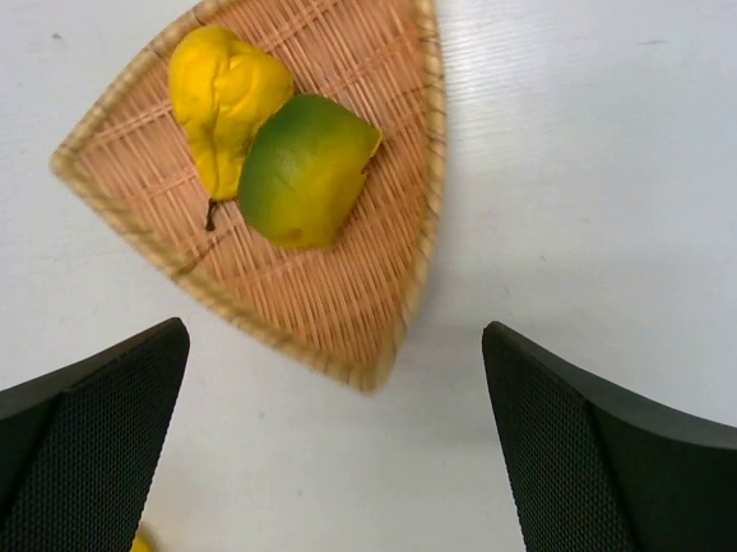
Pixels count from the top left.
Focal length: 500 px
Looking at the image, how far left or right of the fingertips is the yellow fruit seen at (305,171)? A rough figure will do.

2 centimeters left

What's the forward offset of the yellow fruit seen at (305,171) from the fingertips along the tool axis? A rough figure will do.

10 centimeters

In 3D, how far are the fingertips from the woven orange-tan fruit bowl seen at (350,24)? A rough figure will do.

19 centimeters

